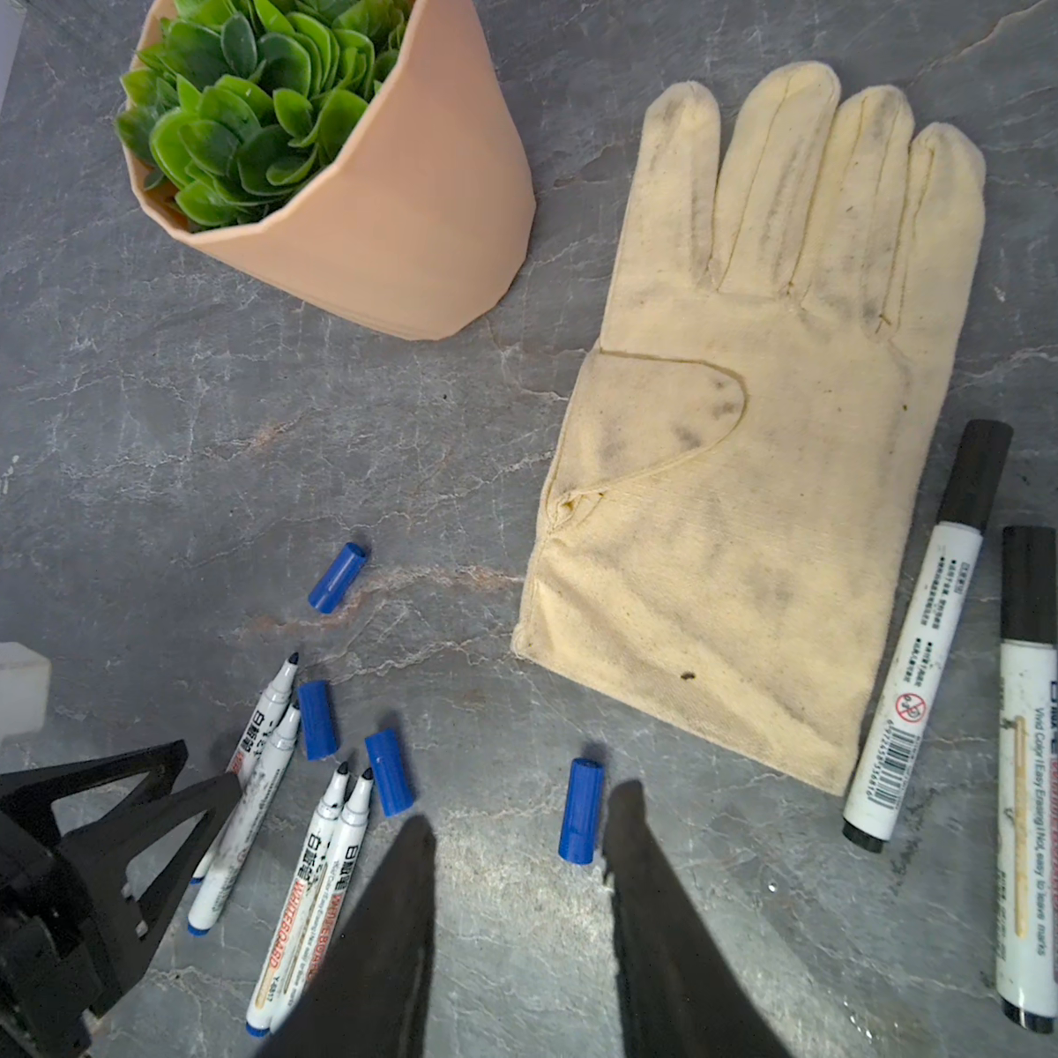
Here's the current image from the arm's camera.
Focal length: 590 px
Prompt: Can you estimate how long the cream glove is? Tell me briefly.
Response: Physically, the cream glove is about 24.3 centimetres in length.

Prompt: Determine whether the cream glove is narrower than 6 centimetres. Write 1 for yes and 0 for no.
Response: 0

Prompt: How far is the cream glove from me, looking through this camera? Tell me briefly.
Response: The cream glove is at a depth of 22.8 centimetres.

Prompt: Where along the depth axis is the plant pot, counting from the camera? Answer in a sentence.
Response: Seen from the camera, the plant pot lies at a depth of 20.8 centimetres.

